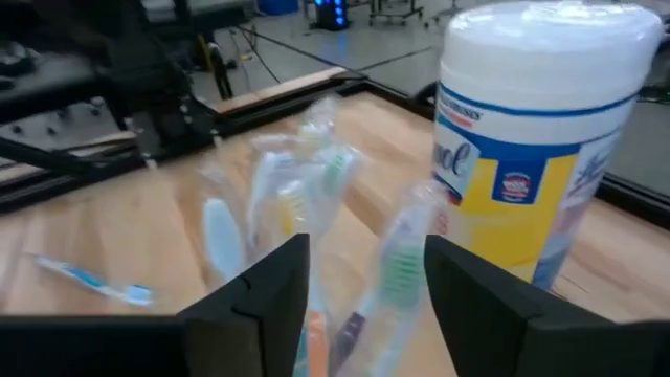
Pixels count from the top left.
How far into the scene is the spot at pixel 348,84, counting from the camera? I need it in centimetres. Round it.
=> 68 centimetres.
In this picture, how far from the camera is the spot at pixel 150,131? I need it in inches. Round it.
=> 23 inches.
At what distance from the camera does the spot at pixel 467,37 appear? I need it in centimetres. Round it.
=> 18 centimetres.
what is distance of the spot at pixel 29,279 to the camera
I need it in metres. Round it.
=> 0.37 metres.
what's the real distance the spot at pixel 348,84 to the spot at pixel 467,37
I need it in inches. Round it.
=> 20 inches.
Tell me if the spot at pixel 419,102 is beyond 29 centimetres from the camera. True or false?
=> True.
